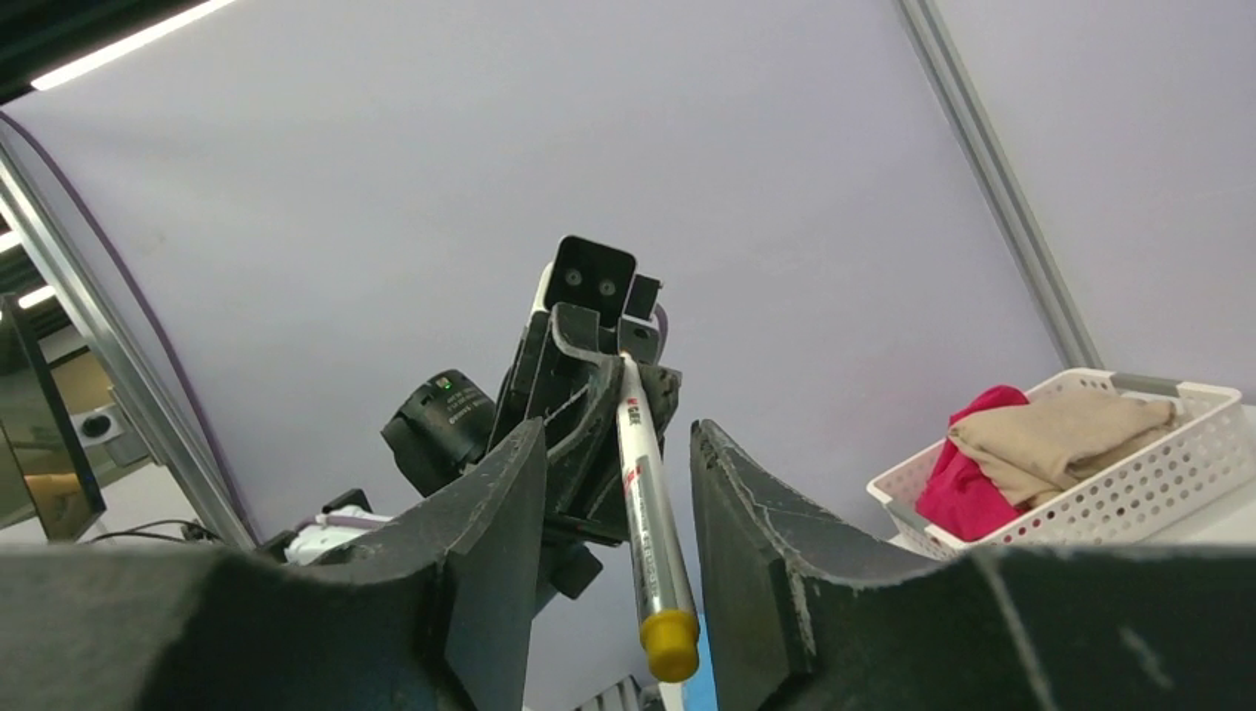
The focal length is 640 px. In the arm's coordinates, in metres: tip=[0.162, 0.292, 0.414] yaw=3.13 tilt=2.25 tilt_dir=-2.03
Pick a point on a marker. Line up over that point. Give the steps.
Marker: at (665, 596)
Spot straight below the gripper: (641, 472)
Error right in the picture ≈ -0.003 m
Error up in the picture ≈ -0.037 m
Picture right, in the arm's axes = (cos(yaw), sin(yaw)) = (cos(3.13), sin(3.13)) = (-1.000, 0.012)
Picture up, in the arm's axes = (-sin(yaw), cos(yaw)) = (-0.012, -1.000)
Move = error right · picture right + error up · picture up = -0.003 · (-1.000, 0.012) + (-0.037) · (-0.012, -1.000) = (0.003, 0.037) m
New position = tip + move = (0.162, 0.292) + (0.003, 0.037) = (0.165, 0.329) m
Distance to move = √(0.003² + 0.037²) = 0.037 m
Lined up to begin with (within 0.02 m)? 0.037 ≥ 0.02, so no
